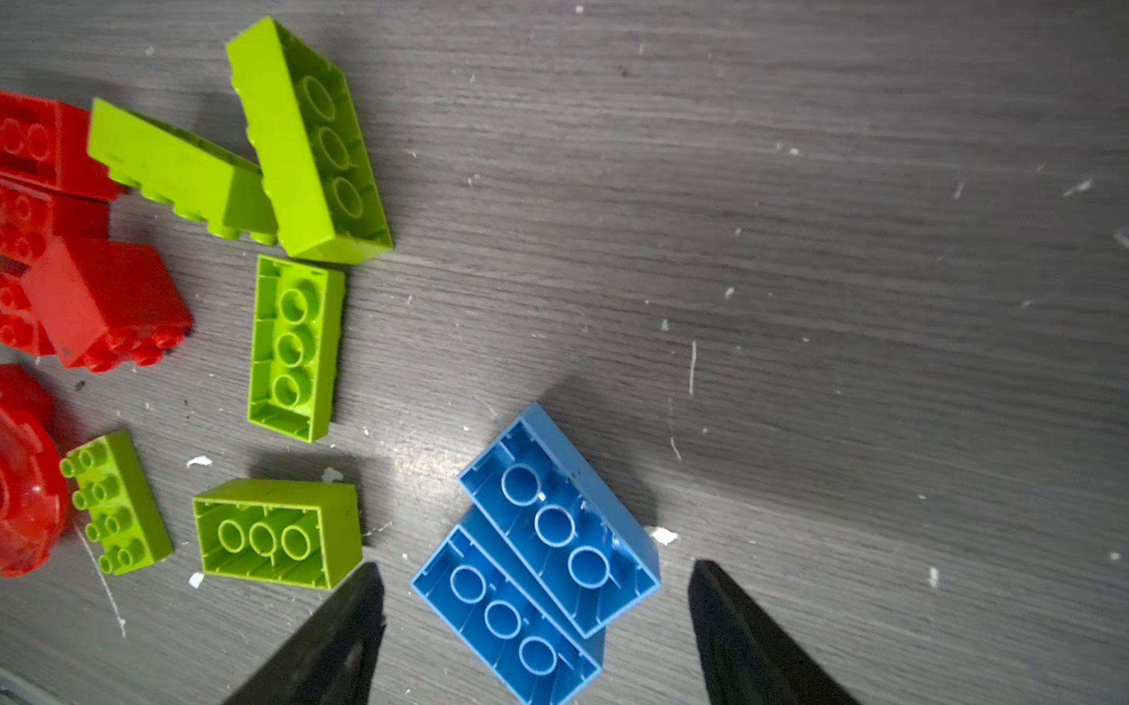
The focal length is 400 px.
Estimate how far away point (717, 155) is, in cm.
12.2
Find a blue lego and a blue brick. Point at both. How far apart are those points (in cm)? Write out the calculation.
Blue lego: pixel (476, 583), depth ≈ 14.1 cm
Blue brick: pixel (566, 524), depth ≈ 12.8 cm
Difference across the image ≈ 4.0 cm
Depth difference = 14.1 − 12.8 = 1.3 cm
Total distance = √(difference across the image² + depth difference²) = √(4.0² + 1.3²) = 4.2 cm
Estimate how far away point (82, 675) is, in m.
0.24
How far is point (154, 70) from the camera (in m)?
0.17
